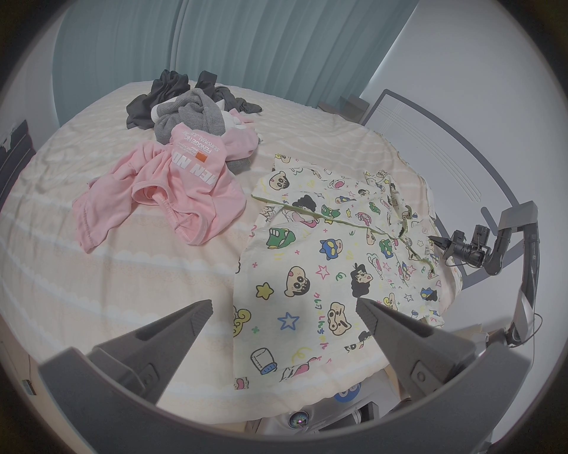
Nearer to camera: the surface at [156, 243], or the surface at [164, 112]?
Answer: surface at [156, 243]
Guess how far the surface at [289, 137] is from the lens. Answer in cm. Just the number.
Answer: 48.0
Is the surface at [169, 123] more than 10 centimetres from where the picture was taken? (Y/N)
Answer: Y
What distance is the surface at [147, 262] from the camera at? Answer in cm. Just the number.
Answer: 15.9
Distance of the surface at [242, 118] from the lens? Answer in cm. Just the number.
Answer: 45.7
